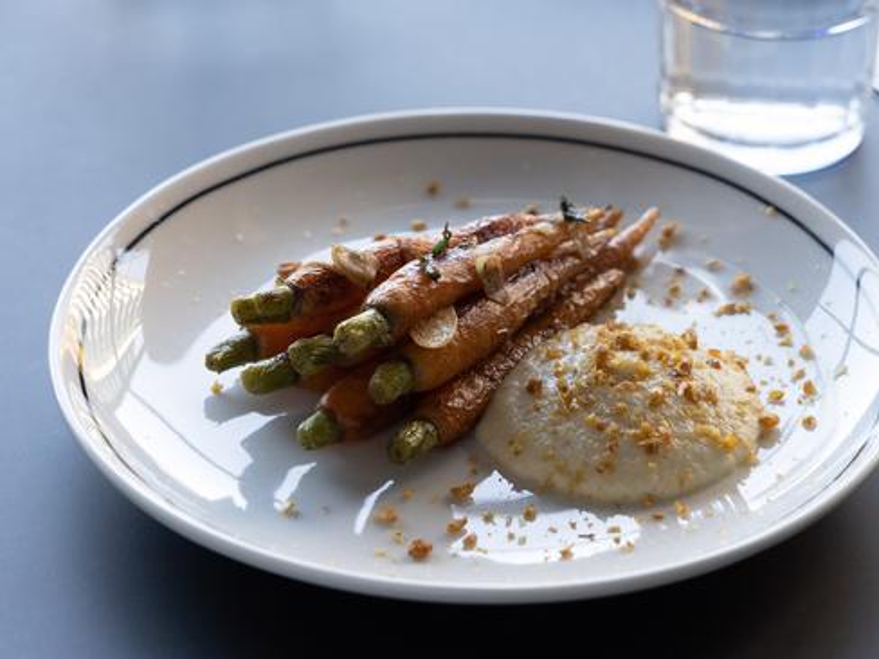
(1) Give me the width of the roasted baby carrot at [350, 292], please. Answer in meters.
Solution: Roughly 0.015 m
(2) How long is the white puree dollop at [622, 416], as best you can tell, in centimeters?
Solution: Roughly 7.4 cm
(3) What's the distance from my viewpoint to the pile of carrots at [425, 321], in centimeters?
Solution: Roughly 60.3 cm
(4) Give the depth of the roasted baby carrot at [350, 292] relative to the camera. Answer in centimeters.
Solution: Roughly 61.4 cm
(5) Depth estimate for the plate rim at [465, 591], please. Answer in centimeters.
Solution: Roughly 52.0 cm
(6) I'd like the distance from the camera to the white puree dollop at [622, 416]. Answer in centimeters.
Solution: Roughly 58.5 cm
